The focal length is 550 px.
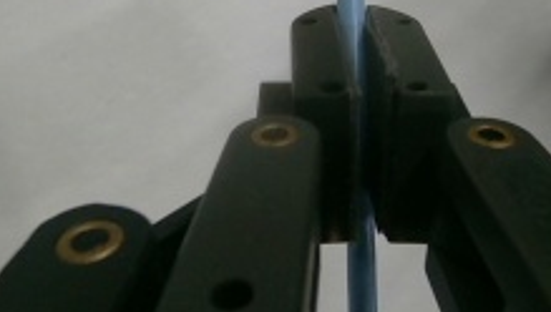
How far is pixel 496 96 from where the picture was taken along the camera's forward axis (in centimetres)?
21.4

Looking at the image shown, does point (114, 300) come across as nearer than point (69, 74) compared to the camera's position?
Yes

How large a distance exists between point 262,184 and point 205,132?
92 millimetres

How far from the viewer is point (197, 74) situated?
0.538 feet

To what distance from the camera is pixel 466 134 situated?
3.03 inches

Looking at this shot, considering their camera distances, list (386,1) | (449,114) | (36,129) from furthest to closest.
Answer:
(386,1) → (36,129) → (449,114)

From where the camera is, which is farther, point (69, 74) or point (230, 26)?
point (230, 26)

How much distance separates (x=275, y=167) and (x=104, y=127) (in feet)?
0.290

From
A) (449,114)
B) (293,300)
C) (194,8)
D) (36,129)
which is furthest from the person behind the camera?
(194,8)

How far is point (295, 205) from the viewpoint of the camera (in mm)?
66

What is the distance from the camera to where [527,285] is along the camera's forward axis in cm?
5.4

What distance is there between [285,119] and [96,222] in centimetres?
3.1

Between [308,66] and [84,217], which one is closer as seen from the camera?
[84,217]

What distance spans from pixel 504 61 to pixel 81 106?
0.169 m

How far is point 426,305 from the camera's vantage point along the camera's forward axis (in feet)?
0.556

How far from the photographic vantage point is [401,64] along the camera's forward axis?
90 millimetres

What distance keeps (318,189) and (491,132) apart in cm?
2.8

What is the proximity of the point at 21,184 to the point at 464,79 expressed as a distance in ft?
0.519

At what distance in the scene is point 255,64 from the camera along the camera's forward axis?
0.173 metres

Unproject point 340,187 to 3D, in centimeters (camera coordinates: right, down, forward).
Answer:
(1.1, 0.5, 9.0)

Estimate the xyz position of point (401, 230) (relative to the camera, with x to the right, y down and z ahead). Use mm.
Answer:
(21, 12, 91)

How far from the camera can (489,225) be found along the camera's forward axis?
0.062 m

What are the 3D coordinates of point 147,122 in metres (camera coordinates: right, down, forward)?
(-0.035, -0.010, 0.153)
